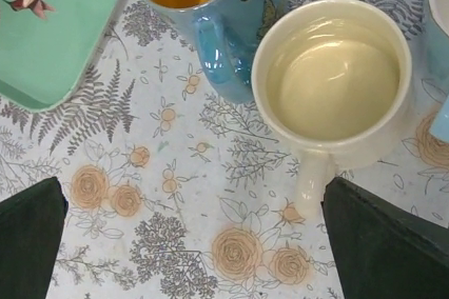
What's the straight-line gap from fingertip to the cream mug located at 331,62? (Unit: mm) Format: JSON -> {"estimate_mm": 234}
